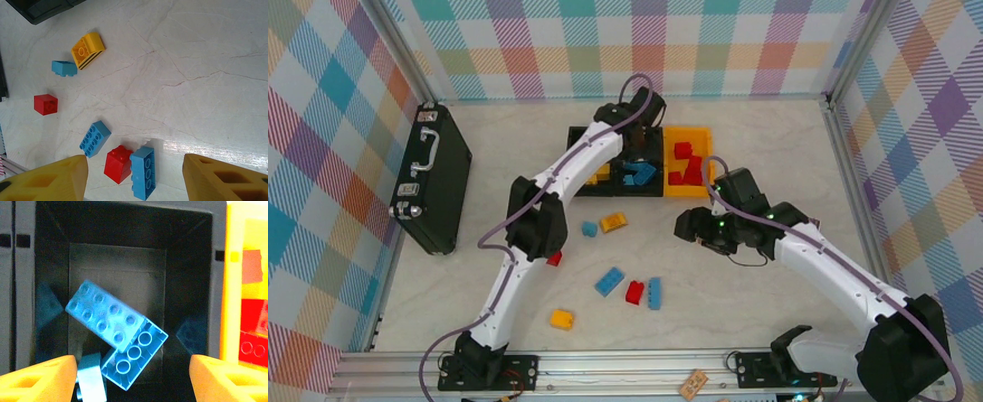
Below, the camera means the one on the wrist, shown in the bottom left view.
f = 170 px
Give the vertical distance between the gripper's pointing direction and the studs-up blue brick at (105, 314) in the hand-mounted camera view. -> 4 millimetres up
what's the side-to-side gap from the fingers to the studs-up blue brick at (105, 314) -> 22 millimetres left
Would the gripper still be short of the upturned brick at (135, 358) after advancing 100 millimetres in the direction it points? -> No
